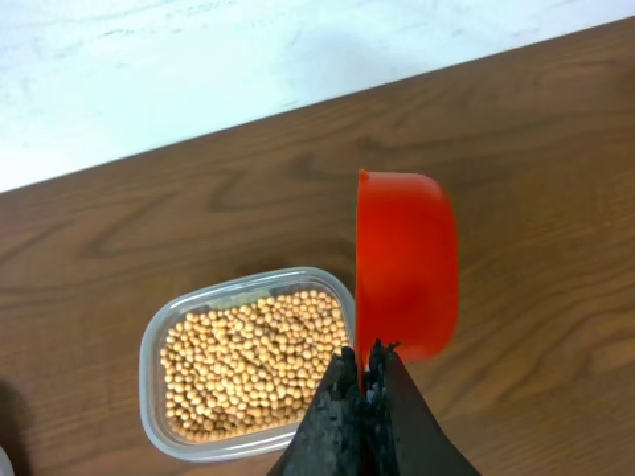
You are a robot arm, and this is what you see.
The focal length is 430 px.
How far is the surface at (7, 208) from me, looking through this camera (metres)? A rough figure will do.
About 0.49 meters.
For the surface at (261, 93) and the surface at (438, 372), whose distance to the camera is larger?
The surface at (261, 93).
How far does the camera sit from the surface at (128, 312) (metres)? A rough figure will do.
About 0.42 meters.
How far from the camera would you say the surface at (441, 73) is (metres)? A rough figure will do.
About 0.49 meters.
